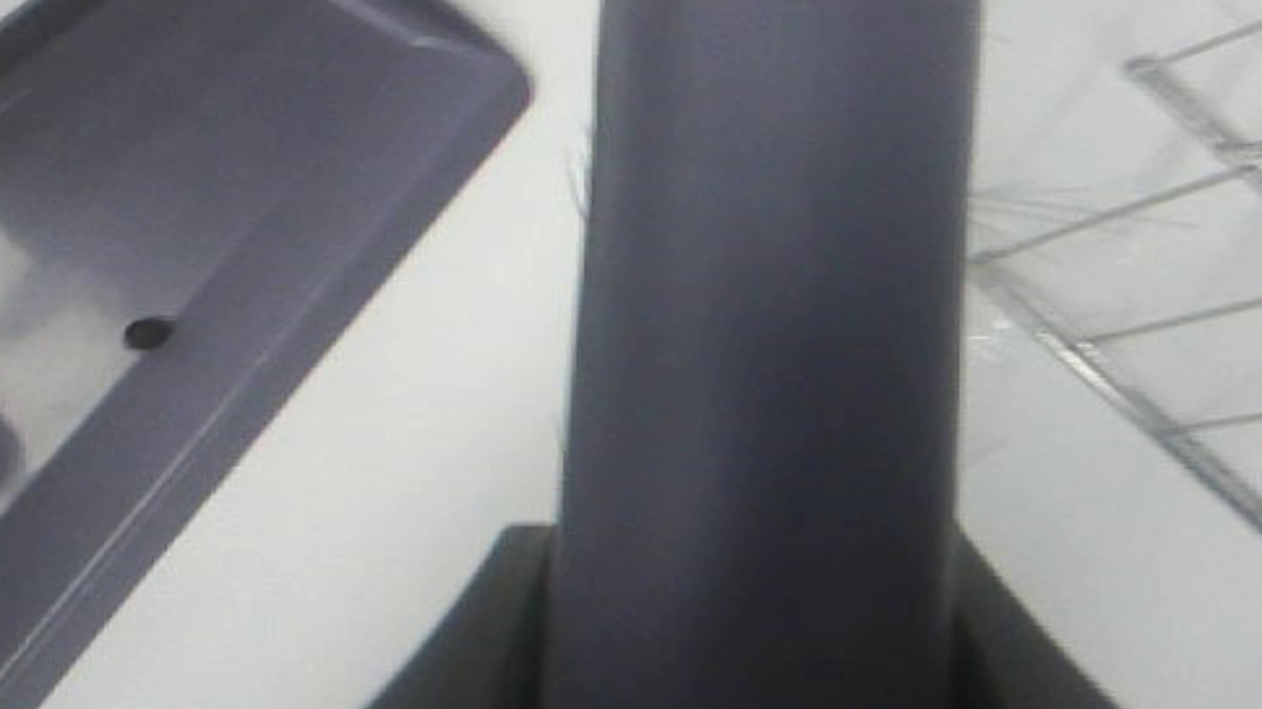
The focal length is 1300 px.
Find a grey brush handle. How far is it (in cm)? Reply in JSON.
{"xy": [773, 277], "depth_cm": 9.0}
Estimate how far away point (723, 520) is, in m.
0.09
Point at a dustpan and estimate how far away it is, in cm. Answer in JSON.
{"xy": [176, 222], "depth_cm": 30.2}
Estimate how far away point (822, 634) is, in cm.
8.8
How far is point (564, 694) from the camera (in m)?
0.09
